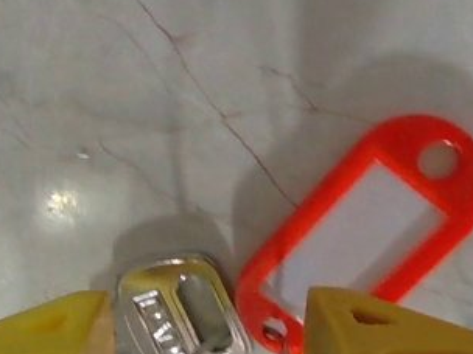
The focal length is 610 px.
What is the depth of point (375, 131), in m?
0.094
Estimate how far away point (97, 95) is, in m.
0.101
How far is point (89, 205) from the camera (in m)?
0.106
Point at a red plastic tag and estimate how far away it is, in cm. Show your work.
Pixel: (388, 211)
Edge pixels: (259, 342), (467, 135)
Size in pixels = sqrt((467 - 259)**2 + (342 - 135)**2) = 293 px
True size ~ 4.9 cm
Distance = focal length * true size / size in pixels = 610 * 4.9 / 293 = 10.2 cm
